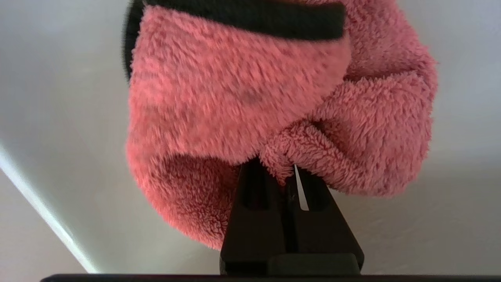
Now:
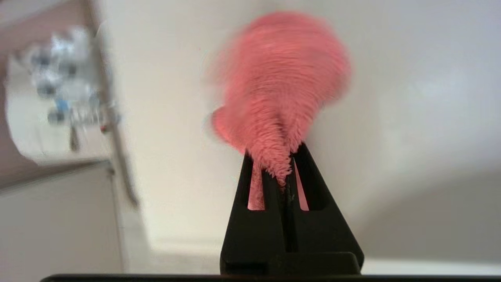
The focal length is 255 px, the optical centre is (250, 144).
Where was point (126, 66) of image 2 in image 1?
out of view
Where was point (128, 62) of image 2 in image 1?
out of view
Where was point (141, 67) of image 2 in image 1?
out of view
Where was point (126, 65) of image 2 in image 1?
out of view
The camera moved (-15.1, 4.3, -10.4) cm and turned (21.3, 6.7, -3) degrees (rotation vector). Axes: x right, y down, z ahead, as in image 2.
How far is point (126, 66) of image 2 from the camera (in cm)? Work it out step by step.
In image 1: out of view, so can't triangulate
Estimated depth ≈ 29.7 cm
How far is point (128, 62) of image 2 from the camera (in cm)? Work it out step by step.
In image 1: out of view, so can't triangulate
Estimated depth ≈ 29.5 cm
